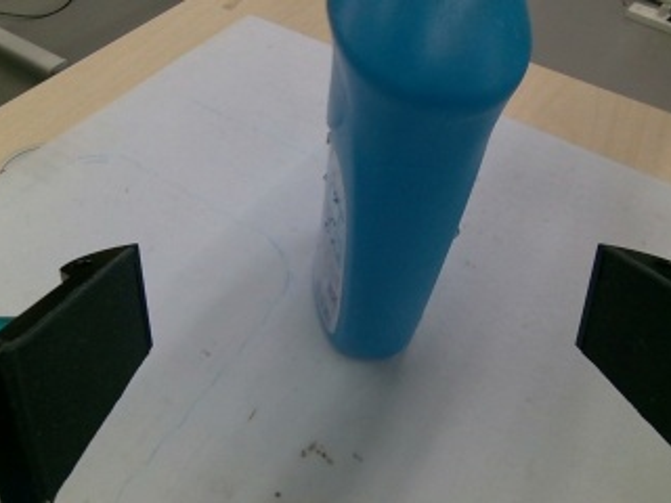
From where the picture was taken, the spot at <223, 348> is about 22.9 cm away.
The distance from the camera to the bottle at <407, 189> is 13.4 cm.
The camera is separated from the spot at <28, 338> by 5.9 cm.
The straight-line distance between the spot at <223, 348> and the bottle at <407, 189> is 14.0 cm.
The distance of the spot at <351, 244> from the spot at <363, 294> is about 2.8 cm.
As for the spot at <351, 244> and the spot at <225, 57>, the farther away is the spot at <225, 57>.
